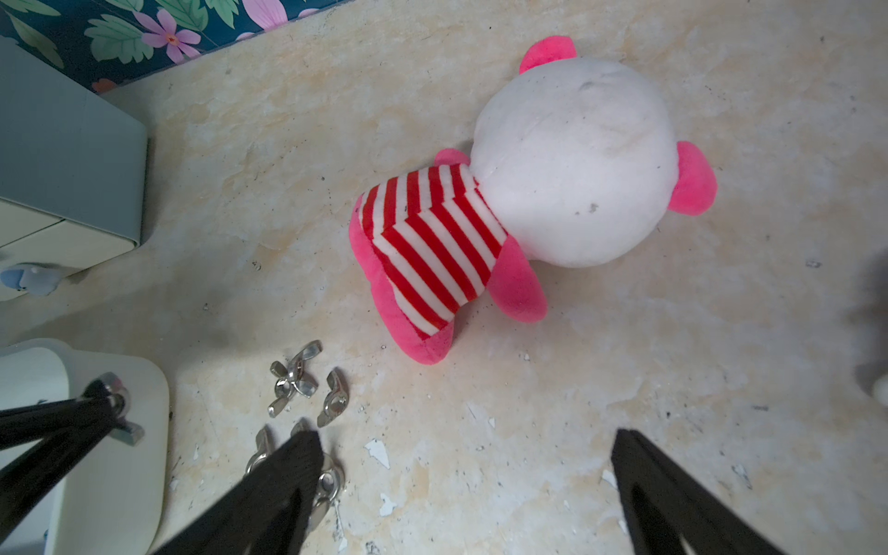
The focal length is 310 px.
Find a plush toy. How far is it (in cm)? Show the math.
Location: (578, 172)
Edge pixels: (371, 292), (661, 100)
Size in pixels = sqrt((661 - 371)^2 + (292 - 100)^2) = 348 px
Real size: about 16.8 cm
Distance = focal length * real size / size in pixels = 310 * 16.8 / 348 = 15.0 cm
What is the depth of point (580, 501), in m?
0.174
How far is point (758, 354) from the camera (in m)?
0.176
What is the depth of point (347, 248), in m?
0.249
